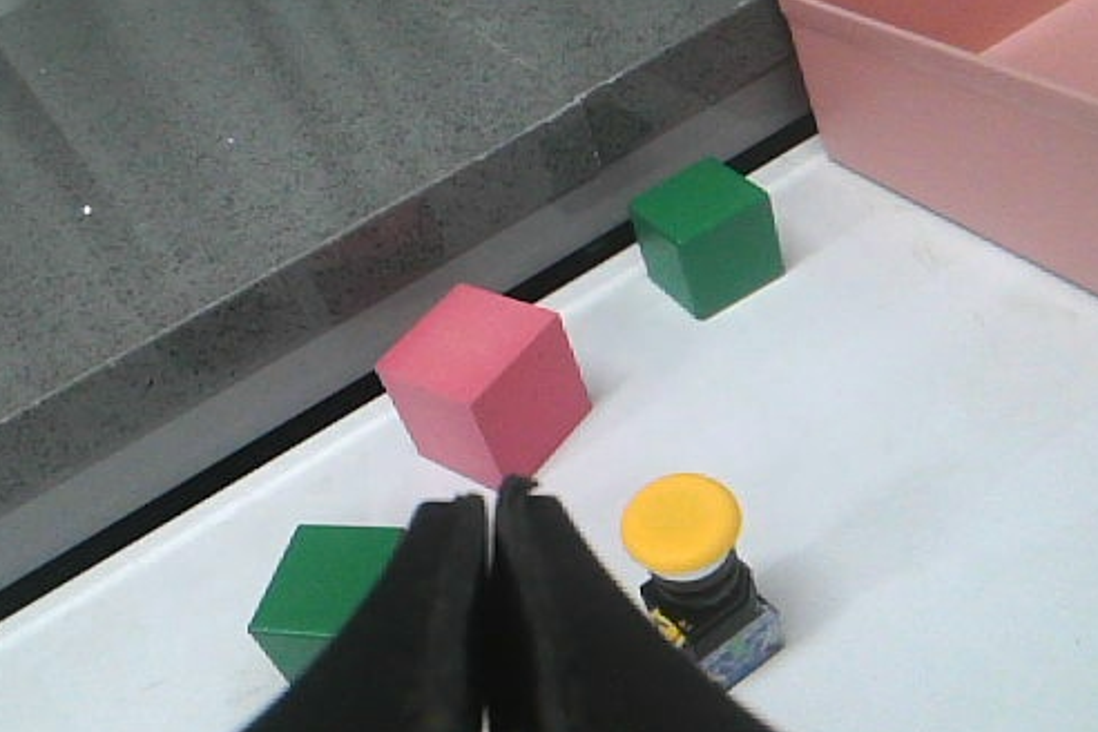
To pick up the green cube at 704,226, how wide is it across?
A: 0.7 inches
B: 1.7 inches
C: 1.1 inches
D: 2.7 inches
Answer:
D
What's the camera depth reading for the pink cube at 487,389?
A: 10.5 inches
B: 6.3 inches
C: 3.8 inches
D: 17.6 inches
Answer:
D
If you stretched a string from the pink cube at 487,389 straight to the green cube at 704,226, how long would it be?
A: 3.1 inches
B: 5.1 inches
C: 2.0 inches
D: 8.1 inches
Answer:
B
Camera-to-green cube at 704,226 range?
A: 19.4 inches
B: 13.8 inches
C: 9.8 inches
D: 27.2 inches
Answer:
A
